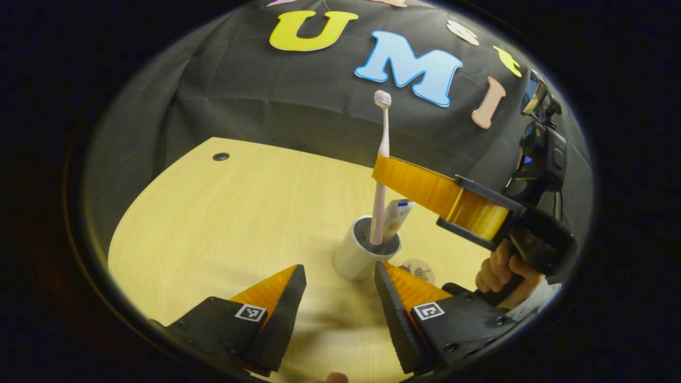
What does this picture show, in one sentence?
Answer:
A fisheye view shows gripper fingers in front of a white cup holding a toothbrush and a tube on a wooden table, with colorful letters on a dark backdrop behind.
how far between the wooden desktop located at [223, 223] and the white cup located at [357, 256]
Give it in centimetres. No need to be exact. Reply in plain English.
Answer:
The vector from the wooden desktop located at [223, 223] to the white cup located at [357, 256] has a length of 27 cm.
The toothpaste tube located at [398, 214] — depth, in centimetres? No need to be exact. Reply in plain English.
Answer:
The range from the camera to the toothpaste tube located at [398, 214] is 21 cm.
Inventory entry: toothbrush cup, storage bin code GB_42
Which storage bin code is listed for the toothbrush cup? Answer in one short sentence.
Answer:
The storage bin code is GB_42.
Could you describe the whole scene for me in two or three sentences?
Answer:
A light wooden table stands in front of a dark cloth backdrop decorated with colorful letters. On the table, a white cup holds a pale pink toothbrush and a small tube, with black and orange gripper fingers reaching in from the bottom. On the right, a hand holds another black device with an orange finger close to the toothbrush.
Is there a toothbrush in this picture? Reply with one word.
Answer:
Yes
